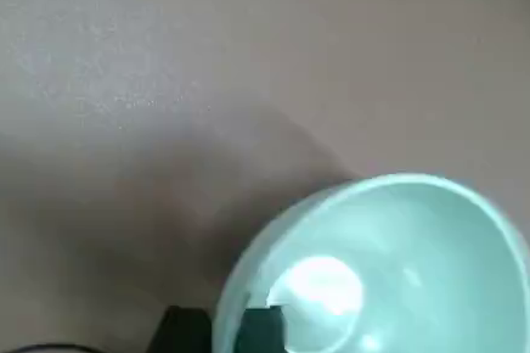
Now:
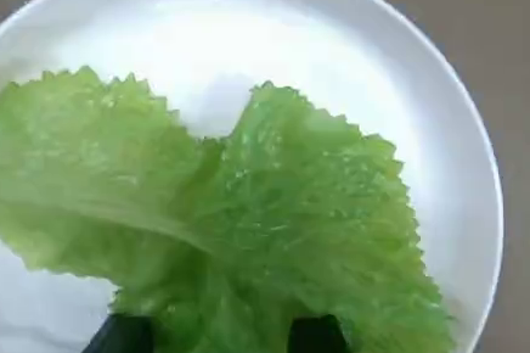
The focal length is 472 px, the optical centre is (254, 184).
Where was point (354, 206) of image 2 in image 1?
out of view
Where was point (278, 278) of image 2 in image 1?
out of view
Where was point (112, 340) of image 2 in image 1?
on the gripper
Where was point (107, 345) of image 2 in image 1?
on the gripper
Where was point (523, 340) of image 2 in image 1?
out of view
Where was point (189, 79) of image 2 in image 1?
out of view
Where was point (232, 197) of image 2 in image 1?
out of view
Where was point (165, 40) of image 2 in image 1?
out of view
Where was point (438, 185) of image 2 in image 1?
out of view
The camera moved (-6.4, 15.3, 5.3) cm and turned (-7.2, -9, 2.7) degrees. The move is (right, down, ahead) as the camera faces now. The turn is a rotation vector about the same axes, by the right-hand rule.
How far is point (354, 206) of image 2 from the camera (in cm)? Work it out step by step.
Same point in image 1: out of view, so can't triangulate
Depth by eye ≈ 14.9 cm
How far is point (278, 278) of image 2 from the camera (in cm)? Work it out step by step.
Same point in image 1: out of view, so can't triangulate
Depth by eye ≈ 14.4 cm
